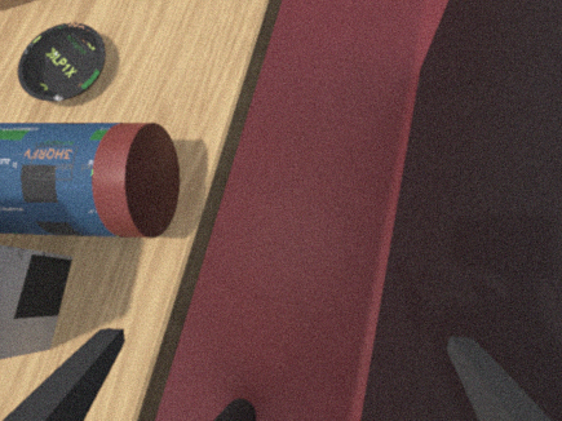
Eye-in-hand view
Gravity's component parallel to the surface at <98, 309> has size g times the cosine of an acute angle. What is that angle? 90°
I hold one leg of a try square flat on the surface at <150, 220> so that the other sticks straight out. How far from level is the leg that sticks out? 0°
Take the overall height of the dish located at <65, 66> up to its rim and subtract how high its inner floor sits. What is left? 1 cm
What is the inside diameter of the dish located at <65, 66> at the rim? 5 cm
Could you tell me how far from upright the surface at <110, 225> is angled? 25°
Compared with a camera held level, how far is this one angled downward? 75°
